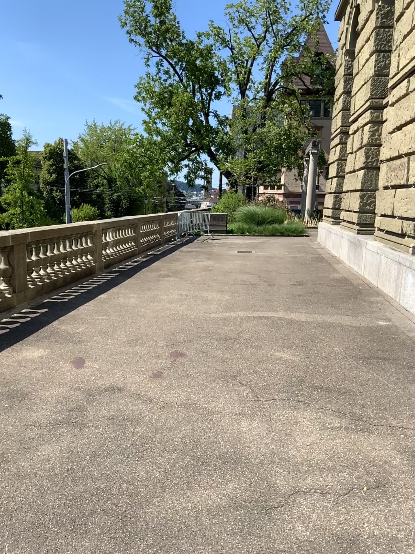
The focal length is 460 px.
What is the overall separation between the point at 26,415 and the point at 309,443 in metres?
2.01

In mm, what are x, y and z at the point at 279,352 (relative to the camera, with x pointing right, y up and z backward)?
(724, -820, -4613)

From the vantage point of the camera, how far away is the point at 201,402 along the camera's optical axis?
3498mm

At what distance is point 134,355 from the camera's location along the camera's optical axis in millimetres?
4645

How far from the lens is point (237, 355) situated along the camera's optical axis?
15.1ft

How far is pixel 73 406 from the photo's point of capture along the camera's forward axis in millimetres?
3508

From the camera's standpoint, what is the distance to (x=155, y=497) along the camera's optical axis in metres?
2.39

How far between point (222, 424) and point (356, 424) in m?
0.91

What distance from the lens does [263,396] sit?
3604 mm

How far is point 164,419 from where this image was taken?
323 cm

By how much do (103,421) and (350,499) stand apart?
1.70 m

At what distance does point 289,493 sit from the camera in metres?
2.42

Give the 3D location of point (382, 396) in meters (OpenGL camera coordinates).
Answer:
(1.36, -0.97, -3.56)

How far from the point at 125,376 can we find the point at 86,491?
1.53 m

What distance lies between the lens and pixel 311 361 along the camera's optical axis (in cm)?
435

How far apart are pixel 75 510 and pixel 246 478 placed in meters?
0.92

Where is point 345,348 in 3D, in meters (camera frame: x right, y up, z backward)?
(1.42, -0.79, -4.69)
